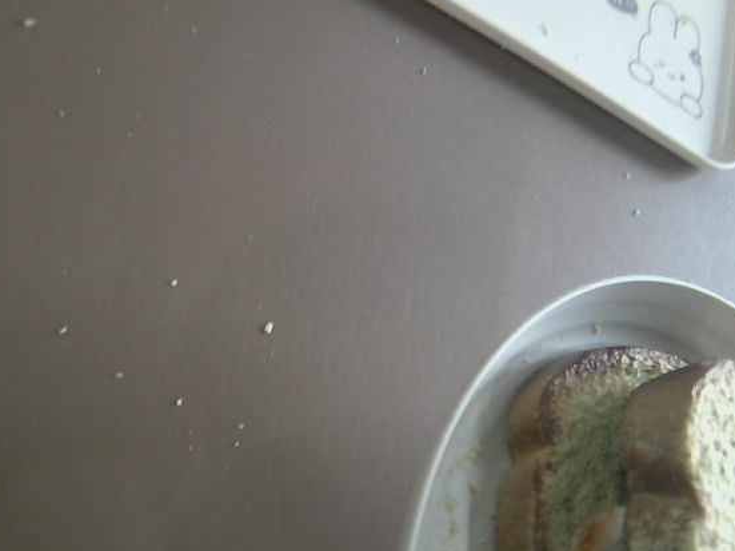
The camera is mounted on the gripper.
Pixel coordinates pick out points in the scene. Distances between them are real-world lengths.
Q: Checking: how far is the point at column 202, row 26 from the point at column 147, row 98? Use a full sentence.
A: The distance of the point at column 202, row 26 from the point at column 147, row 98 is about 38 millimeters.
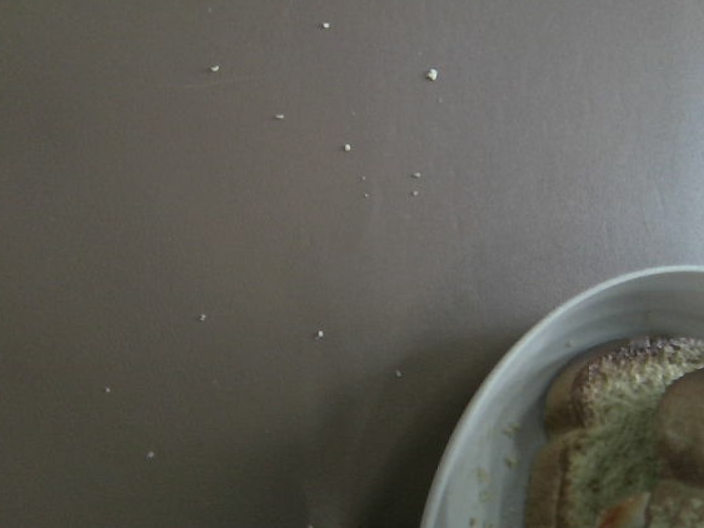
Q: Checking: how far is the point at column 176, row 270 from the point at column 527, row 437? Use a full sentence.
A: The distance of the point at column 176, row 270 from the point at column 527, row 437 is about 115 millimeters.
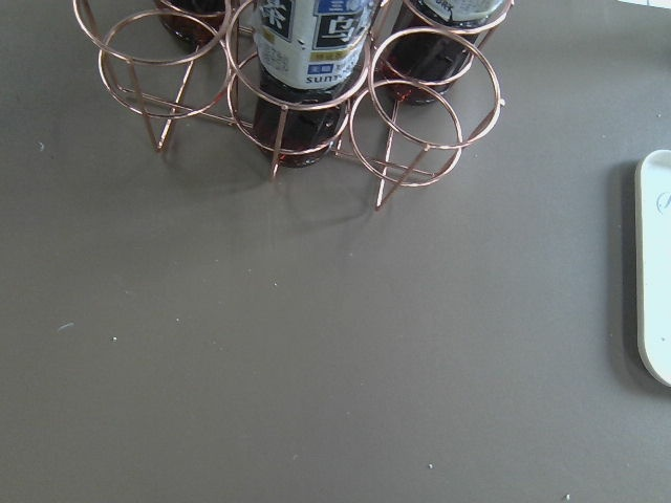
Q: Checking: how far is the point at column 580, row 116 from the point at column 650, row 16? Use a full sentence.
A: The distance of the point at column 580, row 116 from the point at column 650, row 16 is about 171 millimeters.
